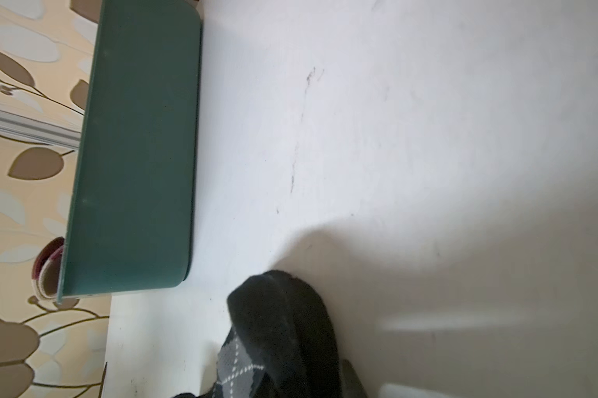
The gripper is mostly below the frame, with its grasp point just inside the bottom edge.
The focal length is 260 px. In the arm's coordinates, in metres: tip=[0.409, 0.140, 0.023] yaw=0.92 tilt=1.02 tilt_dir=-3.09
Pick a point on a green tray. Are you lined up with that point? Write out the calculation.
Green tray: pixel (128, 239)
Where the gripper would land if lowered straight down: (305, 376)
Error right in the image ~ -0.158 m
Error up in the image ~ 0.067 m
Image right, in the arm's axes = (cos(yaw), sin(yaw)) = (cos(0.92), sin(0.92)) = (0.606, 0.796)
Image up, in the arm's axes = (-sin(yaw), cos(yaw)) = (-0.796, 0.606)
Move = error right * image right + error up * image up = -0.158 * (0.606, 0.796) + 0.067 * (-0.796, 0.606) = (-0.149, -0.085) m
Target = tip + move = (0.409, 0.140) + (-0.149, -0.085) = (0.260, 0.055) m
Length of the move = sqrt((-0.149)**2 + (-0.085)**2) = 0.172 m
Lined up (within 0.02 m)? 0.172 >= 0.02, so no
